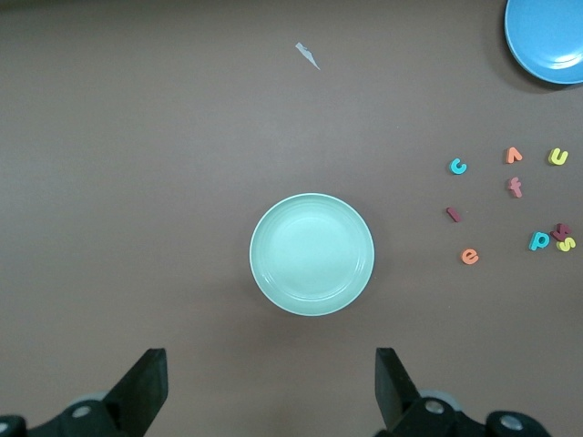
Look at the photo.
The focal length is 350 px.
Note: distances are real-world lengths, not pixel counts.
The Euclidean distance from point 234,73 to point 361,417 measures 24.2 inches.
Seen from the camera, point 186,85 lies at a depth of 22.3 inches.
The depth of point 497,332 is 23.3 inches.
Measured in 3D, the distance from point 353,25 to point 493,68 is 9.2 inches.
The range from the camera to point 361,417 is 23.8 inches.
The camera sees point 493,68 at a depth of 22.0 inches.
